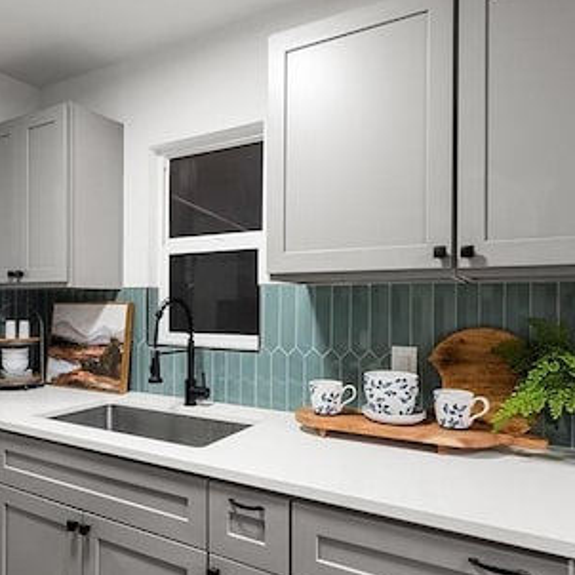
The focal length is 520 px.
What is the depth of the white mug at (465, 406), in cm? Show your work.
Endpoints: (433, 408), (490, 408)
True size ≈ 16.5 cm
Apparent size = 490 - 433 = 57 px
Distance = focal length * true size / apparent size = 520 * 16.5 / 57 = 150.5 cm
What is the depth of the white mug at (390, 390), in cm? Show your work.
Endpoints: (361, 393), (419, 393)
True size ≈ 17.9 cm
Apparent size = 419 - 361 = 58 px
Distance = focal length * true size / apparent size = 520 * 17.9 / 58 = 160.5 cm
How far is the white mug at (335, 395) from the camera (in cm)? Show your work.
Endpoints: (309, 397), (356, 397)
True size ≈ 15.6 cm
Apparent size = 356 - 309 = 47 px
Distance = focal length * true size / apparent size = 520 * 15.6 / 47 = 172.6 cm
